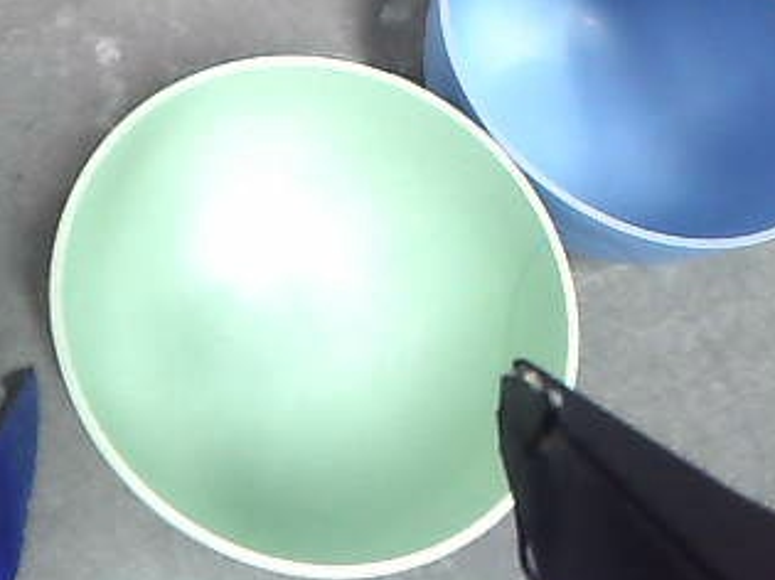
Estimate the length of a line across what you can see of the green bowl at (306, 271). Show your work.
Real size ≈ 14.9 cm
Opposite edges: (196, 540), (418, 90)
Size in pixels = √((418 − 196)² + (540 − 90)²) = 502 px
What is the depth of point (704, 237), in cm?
37.2
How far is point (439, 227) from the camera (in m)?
0.357
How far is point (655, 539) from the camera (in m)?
0.092
